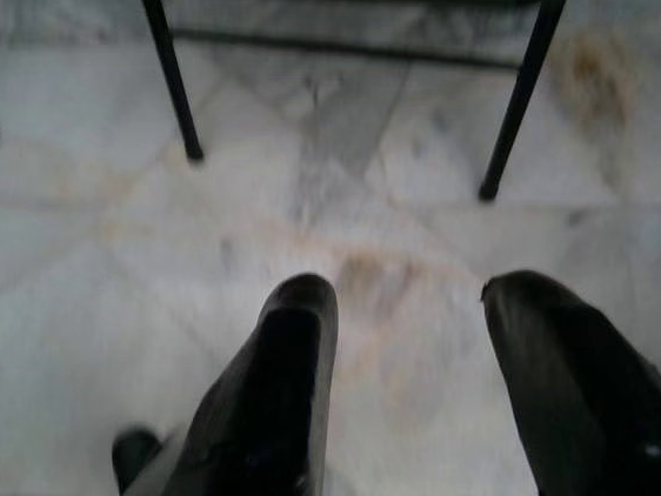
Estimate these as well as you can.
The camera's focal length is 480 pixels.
1. What depth does the camera see the surface at [472, 350] at, in centimeters? Roughly is fine. Just the number.
64
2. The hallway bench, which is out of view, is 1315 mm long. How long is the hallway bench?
1315 mm
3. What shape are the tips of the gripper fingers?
Rounded
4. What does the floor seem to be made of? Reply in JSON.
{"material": "marble or similar stone"}
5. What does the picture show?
Two dark gripper fingers point over a pale, stained, marble-like floor toward the thin dark legs of a piece of furniture.
6. what depth is the chair legs near [168, 68] at
(in centimeters) Roughly is fine. Just the number.
60
7. Range to the surface at [355, 230], in centimeters? Roughly is fine. Just the number.
67
